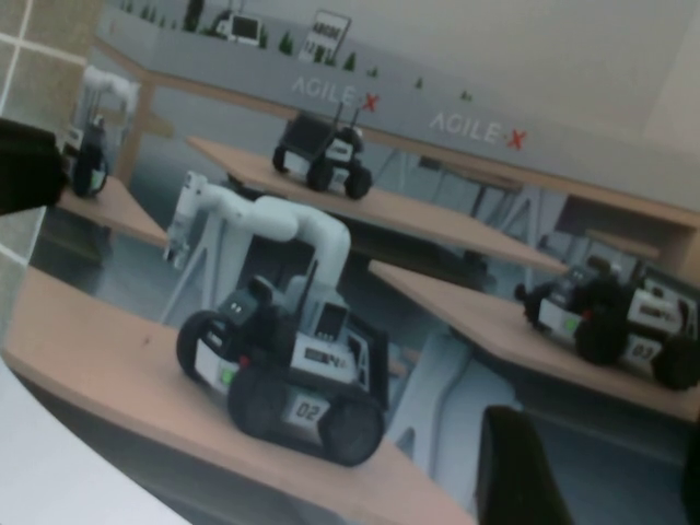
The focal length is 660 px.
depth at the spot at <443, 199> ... 150 mm.
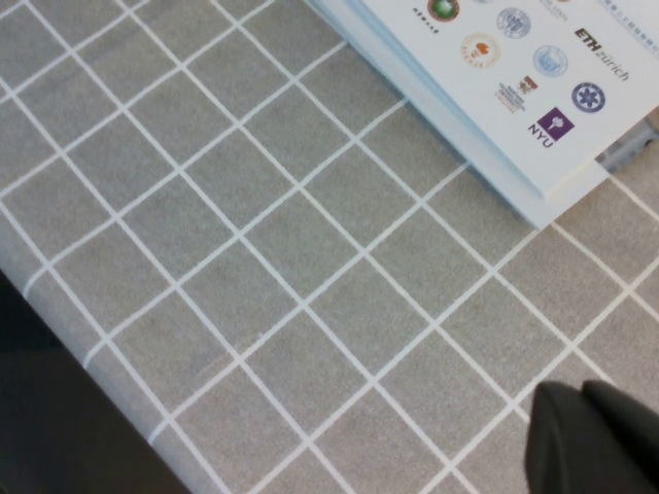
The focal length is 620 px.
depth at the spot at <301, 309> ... 296 mm.
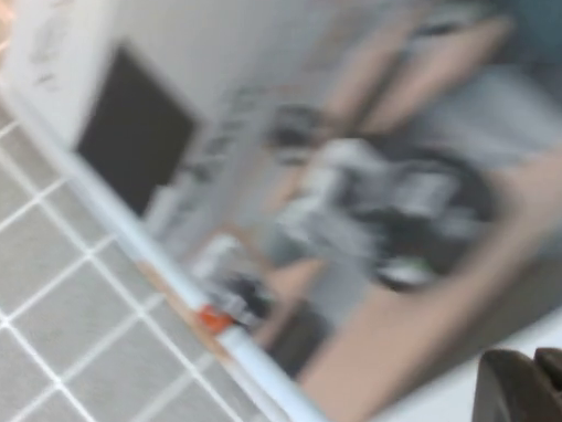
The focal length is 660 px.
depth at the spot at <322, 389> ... 309 mm.
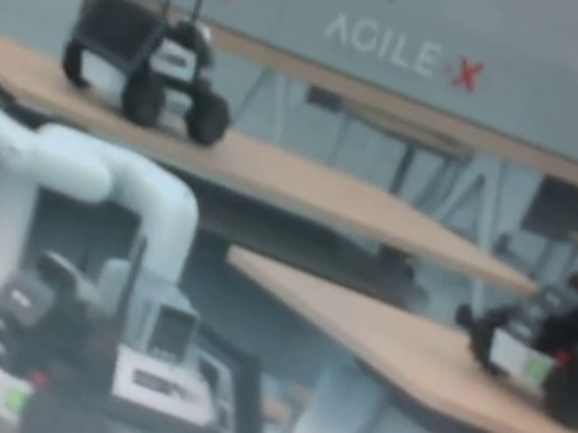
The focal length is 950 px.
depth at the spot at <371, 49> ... 130 mm.
